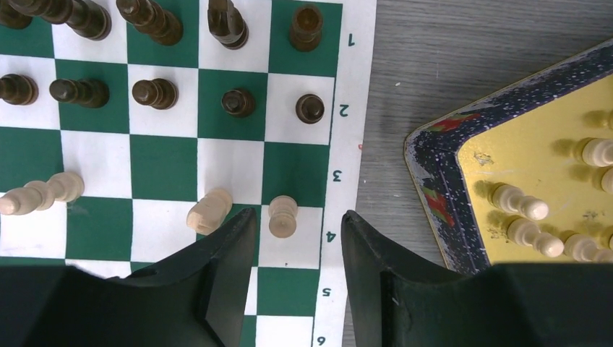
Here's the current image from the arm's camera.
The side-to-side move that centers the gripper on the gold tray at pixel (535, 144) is 139 mm to the right.
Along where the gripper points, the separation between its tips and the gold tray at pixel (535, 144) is 48 mm.
